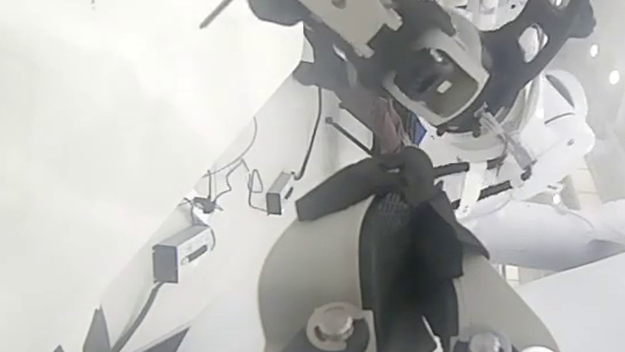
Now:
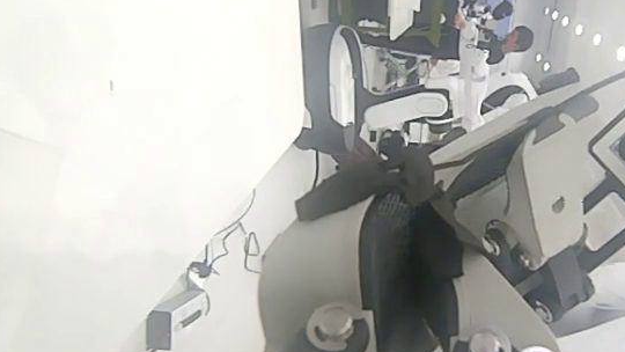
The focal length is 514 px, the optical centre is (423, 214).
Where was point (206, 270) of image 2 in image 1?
[210, 206]
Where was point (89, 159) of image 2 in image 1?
[73, 77]
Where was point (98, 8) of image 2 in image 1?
out of view
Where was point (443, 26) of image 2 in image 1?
out of view
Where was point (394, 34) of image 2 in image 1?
out of view
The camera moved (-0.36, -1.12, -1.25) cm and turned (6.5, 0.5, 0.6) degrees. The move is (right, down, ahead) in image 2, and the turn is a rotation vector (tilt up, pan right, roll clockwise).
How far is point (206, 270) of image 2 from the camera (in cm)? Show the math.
In image 1: (210, 206)
Lens distortion: small
Corrected for the turn = (210, 206) rotated by (-6.5, -0.5, -0.6) degrees = (204, 267)
Shift in y = 267 - 270 = -3 px, too small to triangulate
Depth by eye: about 201.5 cm
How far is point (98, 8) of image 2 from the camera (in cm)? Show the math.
In image 1: out of view, so can't triangulate
Depth by eye: about 39.0 cm
